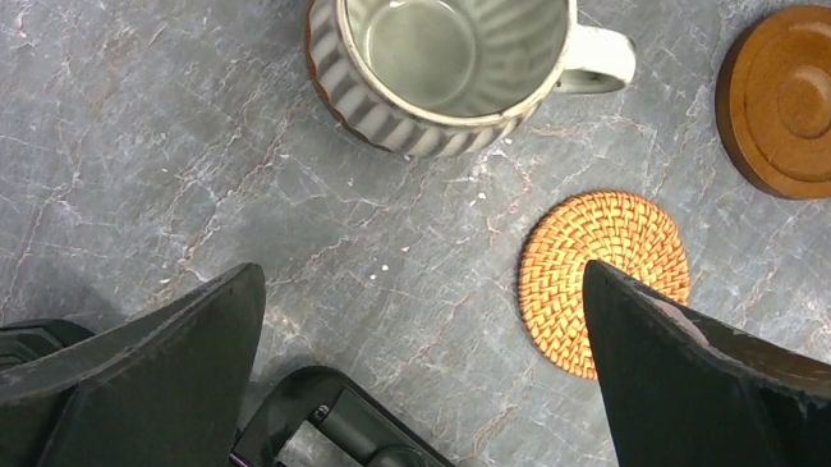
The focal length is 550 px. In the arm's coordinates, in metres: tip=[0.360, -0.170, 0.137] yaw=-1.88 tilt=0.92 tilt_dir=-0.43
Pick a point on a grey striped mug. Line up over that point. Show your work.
Grey striped mug: at (448, 39)
Where the gripper would land: (383, 251)
Error right in the image: about 0.030 m
Error up in the image: about 0.103 m
Image right, in the arm's axes = (cos(yaw), sin(yaw)) = (cos(-1.88), sin(-1.88)) = (-0.304, -0.953)
Image up, in the arm's axes = (-sin(yaw), cos(yaw)) = (0.953, -0.304)
Move = error right * image right + error up * image up = 0.030 * (-0.304, -0.953) + 0.103 * (0.953, -0.304) = (0.089, -0.060) m
Goal = tip + move = (0.360, -0.170) + (0.089, -0.060) = (0.449, -0.230) m
Distance to move = sqrt(0.089^2 + (-0.060)^2) = 0.107 m
Lined up to begin with (within 0.02 m)? 0.107 >= 0.02, so no
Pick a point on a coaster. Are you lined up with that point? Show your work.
Coaster: at (804, 90)
Where the gripper would land: (383, 251)
Error right in the image: about 0.240 m
Error up in the image: about 0.088 m
Image right, in the arm's axes = (cos(yaw), sin(yaw)) = (cos(-1.88), sin(-1.88)) = (-0.304, -0.953)
Image up, in the arm's axes = (-sin(yaw), cos(yaw)) = (0.953, -0.304)
Move = error right * image right + error up * image up = 0.240 * (-0.304, -0.953) + 0.088 * (0.953, -0.304) = (0.011, -0.255) m
Goal = tip + move = (0.360, -0.170) + (0.011, -0.255) = (0.371, -0.425) m
Distance to move = sqrt(0.011^2 + (-0.255)^2) = 0.255 m
Lined up (within 0.02 m)? 0.255 >= 0.02, so no
